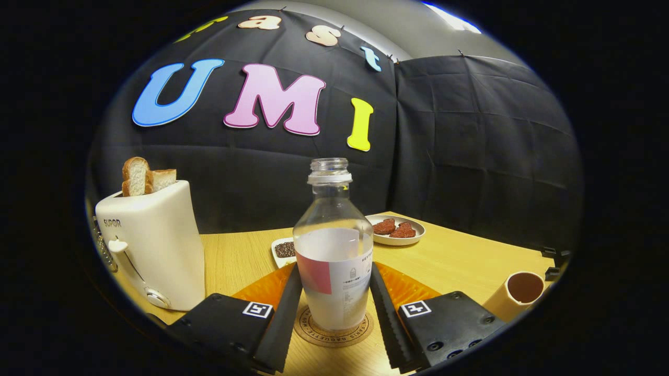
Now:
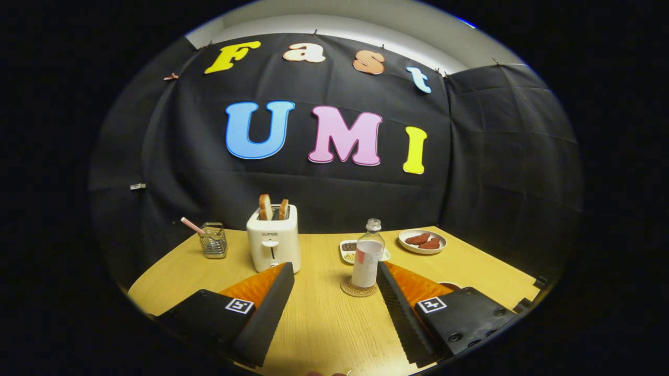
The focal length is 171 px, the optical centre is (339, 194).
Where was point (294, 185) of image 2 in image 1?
[202, 160]
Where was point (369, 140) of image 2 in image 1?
[308, 104]
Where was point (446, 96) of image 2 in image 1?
[394, 79]
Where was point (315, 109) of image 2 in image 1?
[247, 67]
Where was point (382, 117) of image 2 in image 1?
[326, 83]
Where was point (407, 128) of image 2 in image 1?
[353, 99]
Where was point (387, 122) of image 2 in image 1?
[331, 89]
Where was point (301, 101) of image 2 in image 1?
[234, 59]
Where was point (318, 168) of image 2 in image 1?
[237, 136]
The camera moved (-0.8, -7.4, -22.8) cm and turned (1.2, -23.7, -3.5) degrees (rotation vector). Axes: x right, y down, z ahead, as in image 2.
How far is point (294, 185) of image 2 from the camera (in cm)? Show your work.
Same point in image 1: (202, 160)
Lens distortion: too large to triangulate
Depth by eye: about 71.3 cm
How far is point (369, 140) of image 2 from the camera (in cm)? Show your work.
Same point in image 1: (308, 104)
Lens distortion: too large to triangulate
Depth by eye: about 80.4 cm
